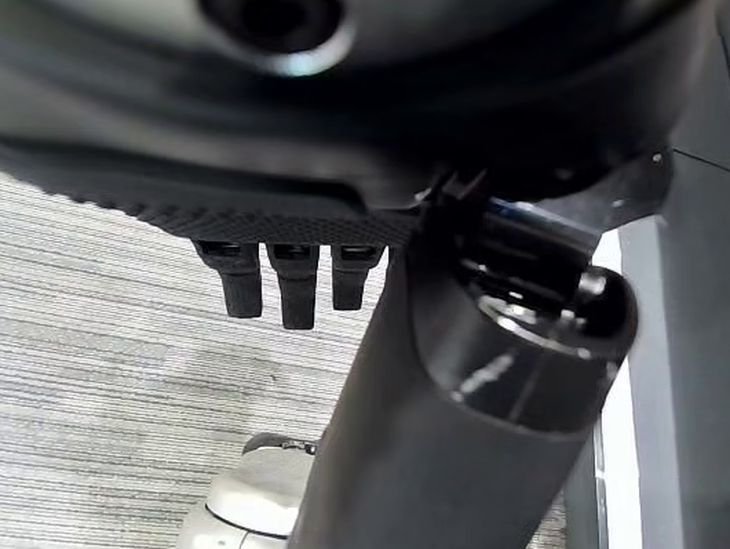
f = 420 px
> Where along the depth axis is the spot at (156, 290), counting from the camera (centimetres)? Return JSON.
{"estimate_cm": 59.3}
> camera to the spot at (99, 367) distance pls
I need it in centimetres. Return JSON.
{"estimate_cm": 55.5}
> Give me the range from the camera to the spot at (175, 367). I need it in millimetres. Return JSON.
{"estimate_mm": 576}
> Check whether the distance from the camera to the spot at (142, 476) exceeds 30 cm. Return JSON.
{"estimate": true}
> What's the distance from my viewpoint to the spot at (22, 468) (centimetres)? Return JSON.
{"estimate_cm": 50.9}
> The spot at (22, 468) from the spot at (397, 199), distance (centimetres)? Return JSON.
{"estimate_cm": 67.0}
